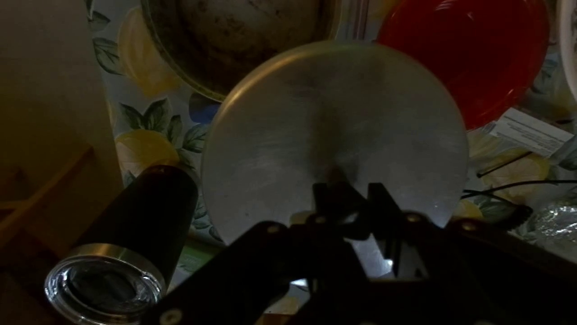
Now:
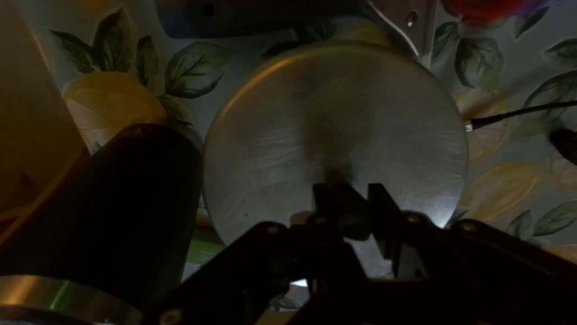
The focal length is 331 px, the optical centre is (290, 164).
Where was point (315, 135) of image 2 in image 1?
moved
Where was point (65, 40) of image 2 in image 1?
[127, 110]
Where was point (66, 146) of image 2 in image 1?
[65, 150]
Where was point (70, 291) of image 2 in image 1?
[127, 253]
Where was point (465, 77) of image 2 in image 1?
hidden
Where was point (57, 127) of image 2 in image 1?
[60, 133]
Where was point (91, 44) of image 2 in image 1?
[142, 114]
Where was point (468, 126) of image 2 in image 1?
hidden
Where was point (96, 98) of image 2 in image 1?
[137, 144]
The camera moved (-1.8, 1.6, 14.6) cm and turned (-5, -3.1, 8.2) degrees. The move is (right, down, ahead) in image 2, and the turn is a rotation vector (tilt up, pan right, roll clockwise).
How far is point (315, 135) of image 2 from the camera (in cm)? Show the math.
Match in image 1: it moved, so can't triangulate
Estimated depth ≈ 16.8 cm
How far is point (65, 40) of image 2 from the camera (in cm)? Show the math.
Match in image 1: (127, 110)
Lens distortion: small
Without the rotation = (127, 110) rotated by (5, 3.1, -8.2) degrees = (138, 104)
Shift in x = 138 − 65 = 73 px
Pixels from centre = 138 − 290 = -152 px
Depth = (focal length × move right − pixels from centre × move ahead) / shift = (331 × (-1.8) − (-152) × 14.6) / 73 = (-595.8 − (-2219.2)) / 73 = 1623.4 / 73 = 22.2 cm
